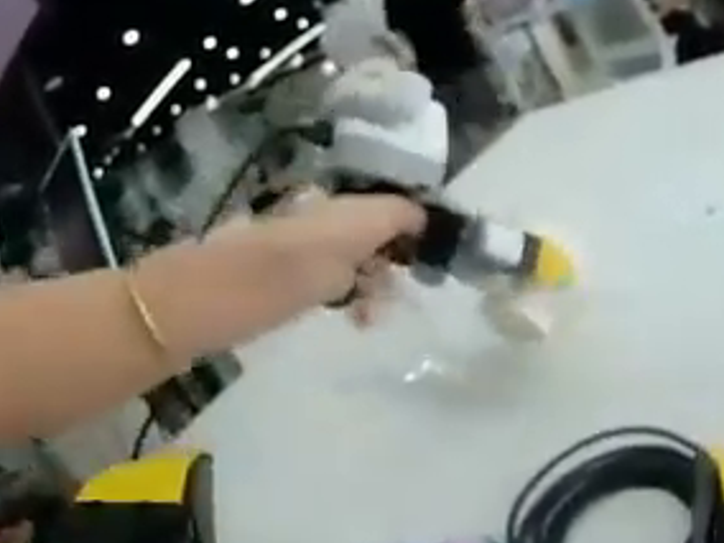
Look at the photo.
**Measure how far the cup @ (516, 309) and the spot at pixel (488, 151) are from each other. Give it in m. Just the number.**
0.699

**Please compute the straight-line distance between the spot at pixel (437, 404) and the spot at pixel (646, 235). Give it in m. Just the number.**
0.234

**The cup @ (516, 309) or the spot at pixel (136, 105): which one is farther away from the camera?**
spot at pixel (136, 105)

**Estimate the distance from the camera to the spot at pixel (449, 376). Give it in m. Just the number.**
0.422

